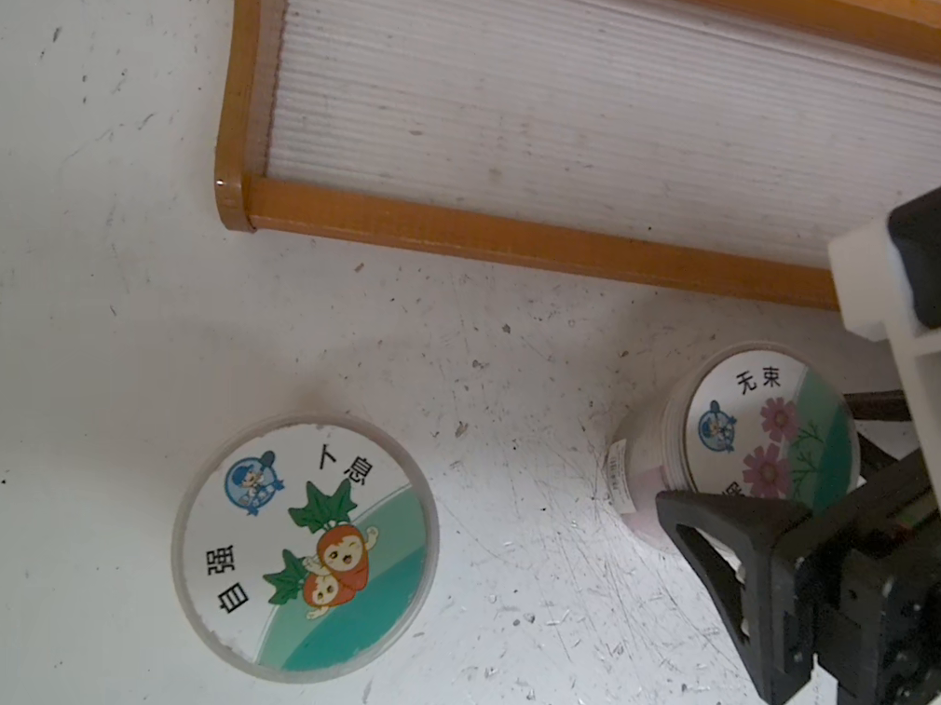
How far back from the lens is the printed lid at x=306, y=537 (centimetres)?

That's 20.6 centimetres.

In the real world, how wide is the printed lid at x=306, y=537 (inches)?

roughly 3.2 inches

